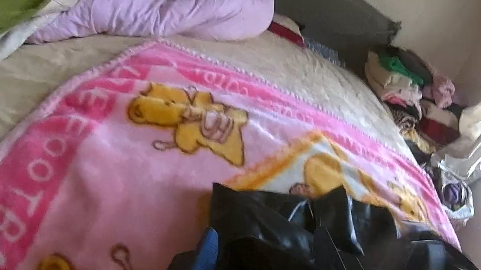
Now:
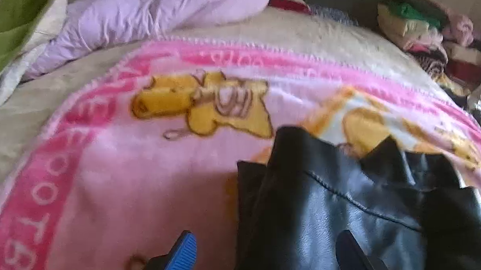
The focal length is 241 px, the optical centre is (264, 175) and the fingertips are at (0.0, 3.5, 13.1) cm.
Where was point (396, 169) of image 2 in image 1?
[339, 214]
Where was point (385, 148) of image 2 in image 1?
[336, 194]
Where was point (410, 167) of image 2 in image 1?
[353, 214]
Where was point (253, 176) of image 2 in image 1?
[224, 200]
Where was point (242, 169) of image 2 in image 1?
[216, 190]
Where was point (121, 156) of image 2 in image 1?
[115, 154]
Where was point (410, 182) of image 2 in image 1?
[351, 227]
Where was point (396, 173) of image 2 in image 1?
[338, 218]
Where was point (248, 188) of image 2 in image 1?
[219, 208]
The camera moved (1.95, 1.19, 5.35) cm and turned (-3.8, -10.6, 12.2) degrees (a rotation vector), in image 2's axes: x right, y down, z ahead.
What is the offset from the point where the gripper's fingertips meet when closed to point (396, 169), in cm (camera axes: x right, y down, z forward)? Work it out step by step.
Match in image 1: (339, 214)
Lens distortion: too large to triangulate
Depth: about 26.1 cm
Right of the camera: about 16.1 cm
Down from the camera: about -0.7 cm
Offset = (right, down, depth) - fingertips = (16.1, -0.7, 26.1) - (0.0, 3.5, 13.1) = (16.1, -4.2, 13.0) cm
If I closed now, would that point be between the fingertips? no
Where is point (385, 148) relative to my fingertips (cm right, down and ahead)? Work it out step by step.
Match in image 1: (336, 194)
Lens distortion: too large to triangulate
Depth: about 28.4 cm
Right of the camera: about 15.8 cm
Down from the camera: about -3.6 cm
Offset = (right, down, depth) - fingertips = (15.8, -3.6, 28.4) - (0.0, 3.5, 13.1) = (15.8, -7.1, 15.3) cm
If I closed now, would that point be between the fingertips? no
